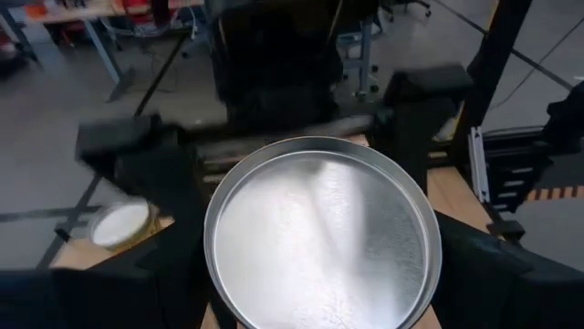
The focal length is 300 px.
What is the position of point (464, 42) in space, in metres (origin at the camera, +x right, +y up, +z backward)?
(1.916, 1.408, -3.295)

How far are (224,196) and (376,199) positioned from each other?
0.050 m

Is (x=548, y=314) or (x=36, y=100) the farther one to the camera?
(x=36, y=100)

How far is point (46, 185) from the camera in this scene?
2.102 metres

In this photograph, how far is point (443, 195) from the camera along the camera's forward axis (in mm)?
628

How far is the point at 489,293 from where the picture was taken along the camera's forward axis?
2.64 inches

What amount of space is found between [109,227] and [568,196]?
2214mm

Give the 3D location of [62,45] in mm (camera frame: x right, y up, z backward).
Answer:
(-3418, 1807, -4316)

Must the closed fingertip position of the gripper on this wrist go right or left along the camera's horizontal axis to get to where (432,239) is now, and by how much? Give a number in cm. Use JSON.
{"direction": "right", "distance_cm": 3.1}

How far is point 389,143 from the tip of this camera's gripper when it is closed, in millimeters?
66

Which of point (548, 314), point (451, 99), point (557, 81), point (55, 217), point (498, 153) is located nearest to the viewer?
point (548, 314)

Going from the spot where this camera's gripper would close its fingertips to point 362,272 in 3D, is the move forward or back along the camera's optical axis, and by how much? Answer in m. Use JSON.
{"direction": "back", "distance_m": 0.025}

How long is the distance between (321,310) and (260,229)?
2.9 cm

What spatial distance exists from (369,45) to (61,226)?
2.405 m

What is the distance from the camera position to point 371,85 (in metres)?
2.654

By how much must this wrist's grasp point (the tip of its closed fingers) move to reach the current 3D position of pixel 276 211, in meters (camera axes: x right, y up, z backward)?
(-0.016, 0.005, 0.015)

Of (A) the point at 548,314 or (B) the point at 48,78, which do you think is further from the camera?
(B) the point at 48,78

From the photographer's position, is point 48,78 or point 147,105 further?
point 48,78

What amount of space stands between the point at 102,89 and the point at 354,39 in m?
2.707

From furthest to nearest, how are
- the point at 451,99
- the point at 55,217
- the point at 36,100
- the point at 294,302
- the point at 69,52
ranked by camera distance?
the point at 69,52 > the point at 36,100 > the point at 55,217 > the point at 451,99 > the point at 294,302

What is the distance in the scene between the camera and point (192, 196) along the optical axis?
12.6 centimetres

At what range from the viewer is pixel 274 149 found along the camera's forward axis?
0.332 feet

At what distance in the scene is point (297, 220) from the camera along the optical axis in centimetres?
9.3

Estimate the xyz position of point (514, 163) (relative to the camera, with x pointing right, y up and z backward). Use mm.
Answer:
(512, 11, -679)

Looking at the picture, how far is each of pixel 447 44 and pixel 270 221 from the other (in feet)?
12.791

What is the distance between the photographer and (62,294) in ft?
0.120

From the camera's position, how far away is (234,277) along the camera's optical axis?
8.3 centimetres
